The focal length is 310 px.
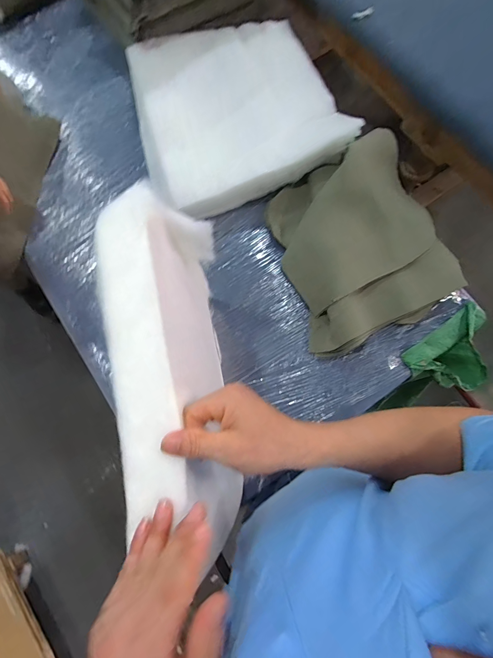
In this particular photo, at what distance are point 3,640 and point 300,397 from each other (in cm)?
141.4

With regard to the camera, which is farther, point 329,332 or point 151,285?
point 329,332

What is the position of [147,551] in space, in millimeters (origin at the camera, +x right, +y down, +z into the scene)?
(-83, 187, 258)

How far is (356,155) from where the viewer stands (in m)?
0.731

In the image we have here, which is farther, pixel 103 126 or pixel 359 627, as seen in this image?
pixel 103 126

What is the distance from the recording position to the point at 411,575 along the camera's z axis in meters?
0.193

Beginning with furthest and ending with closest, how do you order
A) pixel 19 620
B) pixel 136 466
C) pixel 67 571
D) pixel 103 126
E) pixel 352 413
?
pixel 67 571, pixel 19 620, pixel 103 126, pixel 352 413, pixel 136 466

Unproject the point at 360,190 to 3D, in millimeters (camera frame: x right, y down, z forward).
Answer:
(272, -330, 733)

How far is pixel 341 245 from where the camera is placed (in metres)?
0.756

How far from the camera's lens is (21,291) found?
1.372 metres

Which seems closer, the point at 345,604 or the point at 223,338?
the point at 345,604

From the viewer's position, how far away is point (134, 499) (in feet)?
0.936

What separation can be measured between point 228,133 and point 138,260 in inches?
23.48

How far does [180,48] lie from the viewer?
0.821 metres

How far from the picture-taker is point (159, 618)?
21.2 centimetres

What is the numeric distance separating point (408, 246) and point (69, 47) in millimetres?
1187

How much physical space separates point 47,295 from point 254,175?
0.631 metres

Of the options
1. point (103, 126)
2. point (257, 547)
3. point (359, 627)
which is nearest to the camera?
point (359, 627)

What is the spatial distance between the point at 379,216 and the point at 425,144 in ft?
1.066

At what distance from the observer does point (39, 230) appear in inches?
32.76

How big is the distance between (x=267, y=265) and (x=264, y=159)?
25.5 cm

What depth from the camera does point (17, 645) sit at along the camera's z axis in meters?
1.089

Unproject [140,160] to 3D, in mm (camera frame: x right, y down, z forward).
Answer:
(-302, -479, 874)
